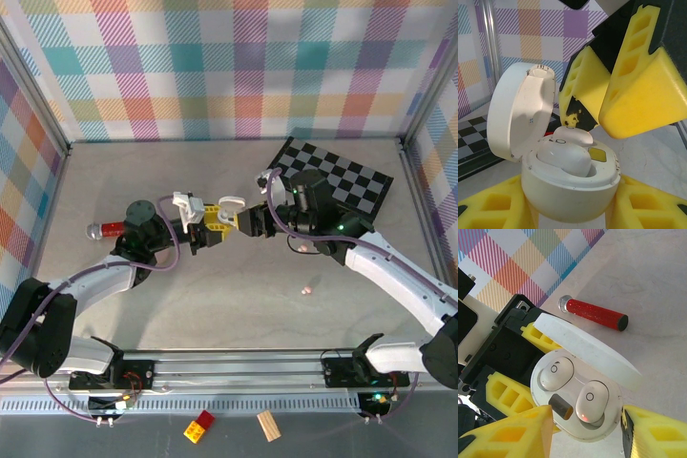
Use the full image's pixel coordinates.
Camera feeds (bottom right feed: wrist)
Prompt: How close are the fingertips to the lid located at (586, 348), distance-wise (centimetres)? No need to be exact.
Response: Approximately 4 centimetres.

